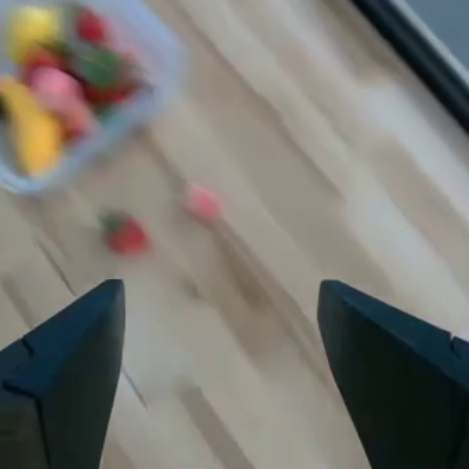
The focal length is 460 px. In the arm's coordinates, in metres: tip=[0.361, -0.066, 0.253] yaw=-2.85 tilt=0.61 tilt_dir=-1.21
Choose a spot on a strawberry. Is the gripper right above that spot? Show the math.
Strawberry: at (126, 235)
Where the gripper would land: (219, 327)
Error right in the picture: about -0.073 m
Error up in the picture: about 0.073 m
Picture right, in the arm's axes = (cos(yaw), sin(yaw)) = (cos(-2.85), sin(-2.85)) = (-0.958, -0.287)
Picture up, in the arm's axes = (-sin(yaw), cos(yaw)) = (0.287, -0.958)
Move = error right * picture right + error up * picture up = -0.073 * (-0.958, -0.287) + 0.073 * (0.287, -0.958) = (0.091, -0.049) m
Goal = tip + move = (0.361, -0.066) + (0.091, -0.049) = (0.452, -0.115) m
Distance to move = sqrt(0.091^2 + (-0.049)^2) = 0.103 m
Lined up (within 0.02 m)? 0.103 >= 0.02, so no
